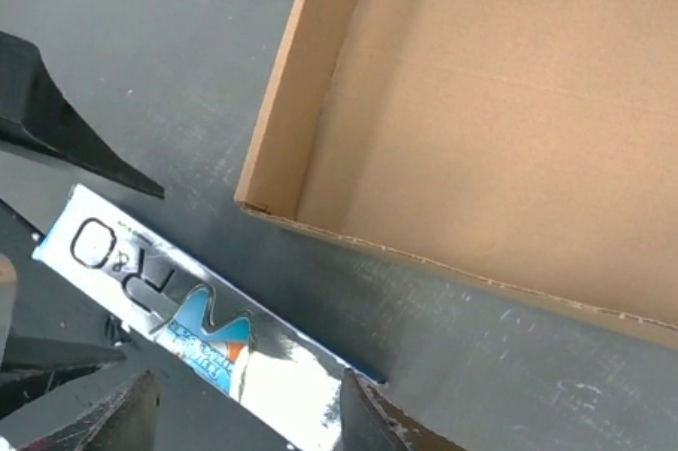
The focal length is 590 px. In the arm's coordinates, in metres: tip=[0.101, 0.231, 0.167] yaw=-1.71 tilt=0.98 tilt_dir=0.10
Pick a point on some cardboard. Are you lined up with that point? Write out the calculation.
Cardboard: at (508, 115)
Going straight down, the gripper lands at: (337, 368)
Offset right in the image ≈ 0.076 m
Offset up in the image ≈ 0.120 m
Image right, in the arm's axes = (cos(yaw), sin(yaw)) = (cos(-1.71), sin(-1.71)) = (-0.139, -0.990)
Image up, in the arm's axes = (-sin(yaw), cos(yaw)) = (0.990, -0.139)
Move = offset right × image right + offset up × image up = 0.076 × (-0.139, -0.990) + 0.120 × (0.990, -0.139) = (0.108, -0.092) m
Target = tip + move = (0.101, 0.231) + (0.108, -0.092) = (0.209, 0.139) m
Length of the move = √(0.108² + (-0.092)²) = 0.142 m
Lined up (within 0.02 m)? 0.142 ≥ 0.02, so no
